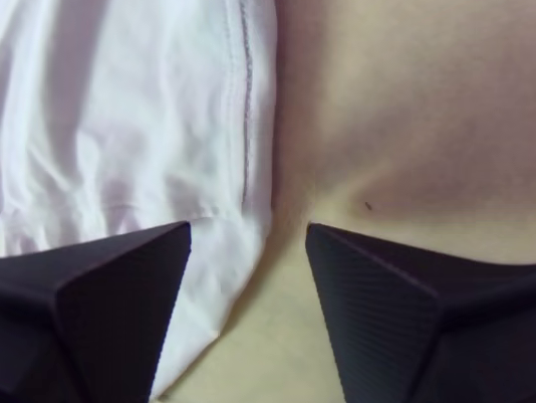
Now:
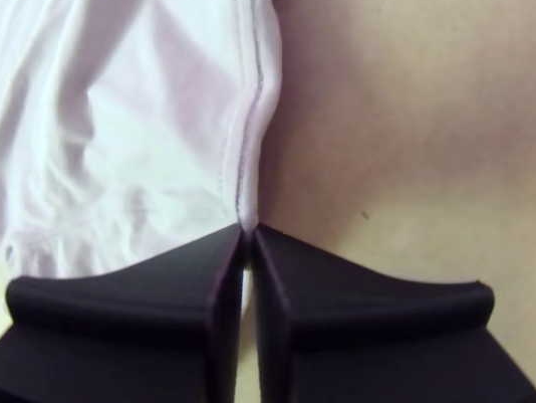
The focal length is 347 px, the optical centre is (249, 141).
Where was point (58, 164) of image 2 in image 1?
[42, 149]
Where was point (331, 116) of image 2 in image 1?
[331, 92]
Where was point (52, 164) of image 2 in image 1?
[34, 149]
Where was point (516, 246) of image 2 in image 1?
[530, 246]
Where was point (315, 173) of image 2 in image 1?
[313, 156]
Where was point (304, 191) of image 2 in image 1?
[300, 176]
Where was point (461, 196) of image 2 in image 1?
[475, 189]
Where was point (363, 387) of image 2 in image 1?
on the gripper
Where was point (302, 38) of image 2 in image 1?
[298, 1]
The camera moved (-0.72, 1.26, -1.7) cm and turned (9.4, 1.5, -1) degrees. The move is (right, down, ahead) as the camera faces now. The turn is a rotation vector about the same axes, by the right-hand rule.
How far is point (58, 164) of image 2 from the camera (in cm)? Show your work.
Match in image 1: (42, 149)
Lens distortion: too large to triangulate
Depth by eye ≈ 17.4 cm
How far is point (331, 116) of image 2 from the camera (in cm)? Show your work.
Match in image 1: (331, 92)
Lens distortion: small
Without the rotation = (331, 92) rotated by (-9.4, -1.5, 1) degrees = (321, 151)
Parallax in y = 151 − 116 = 35 px
Pixels from centre = 151 − 141 = 10 px
Depth = (focal length × move down − pixels from centre × move ahead) ÷ parallax = (347 × 1.26 − 10 × (-1.7)) ÷ 35 = (437.22 − (-17)) ÷ 35 = 454.22 ÷ 35 = 13.0 cm
